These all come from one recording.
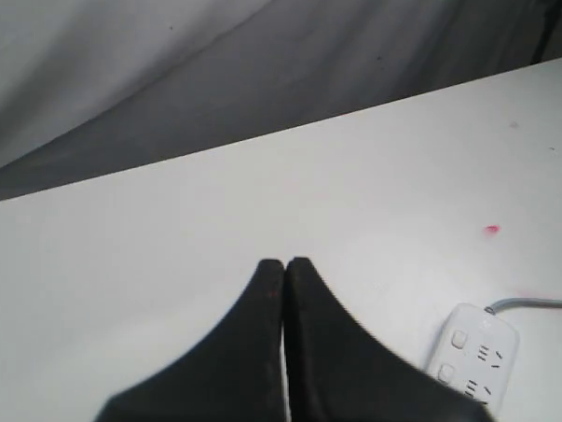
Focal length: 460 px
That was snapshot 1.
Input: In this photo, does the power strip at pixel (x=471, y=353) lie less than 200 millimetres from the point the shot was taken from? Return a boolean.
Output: False
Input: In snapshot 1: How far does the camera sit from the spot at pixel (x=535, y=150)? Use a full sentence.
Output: The image puts the spot at pixel (x=535, y=150) at a depth of 762 millimetres.
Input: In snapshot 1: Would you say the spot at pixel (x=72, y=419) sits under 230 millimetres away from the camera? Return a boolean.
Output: False
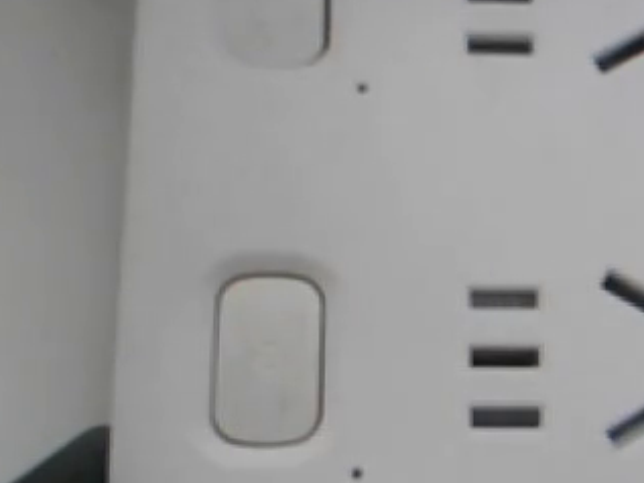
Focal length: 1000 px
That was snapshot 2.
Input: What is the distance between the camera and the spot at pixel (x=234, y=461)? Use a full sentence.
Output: The camera sees the spot at pixel (x=234, y=461) at a depth of 91 millimetres.
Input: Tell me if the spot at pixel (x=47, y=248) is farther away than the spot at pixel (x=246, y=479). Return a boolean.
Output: True
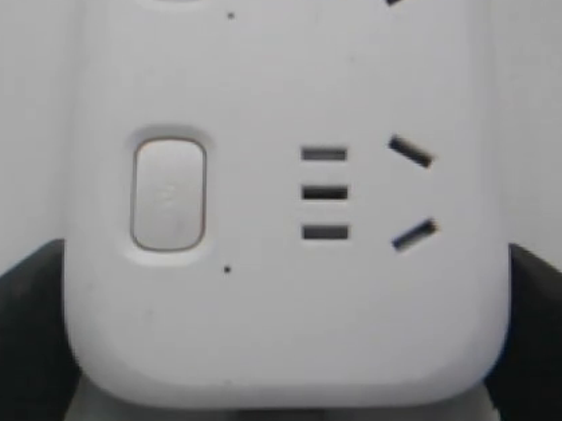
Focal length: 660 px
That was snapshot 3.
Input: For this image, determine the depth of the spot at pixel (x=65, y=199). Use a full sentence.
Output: In this image, the depth of the spot at pixel (x=65, y=199) is roughly 127 millimetres.
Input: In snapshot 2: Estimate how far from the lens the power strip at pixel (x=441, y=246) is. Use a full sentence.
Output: From the look of it, the power strip at pixel (x=441, y=246) is 95 millimetres from the camera.
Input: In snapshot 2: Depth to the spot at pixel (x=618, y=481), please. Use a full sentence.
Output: From the lens, the spot at pixel (x=618, y=481) is about 88 millimetres away.
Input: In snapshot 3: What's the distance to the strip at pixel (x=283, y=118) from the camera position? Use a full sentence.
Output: The camera sees the strip at pixel (x=283, y=118) at a depth of 95 millimetres.
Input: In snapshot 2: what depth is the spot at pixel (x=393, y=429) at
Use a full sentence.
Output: The spot at pixel (x=393, y=429) has a depth from the camera of 91 millimetres.
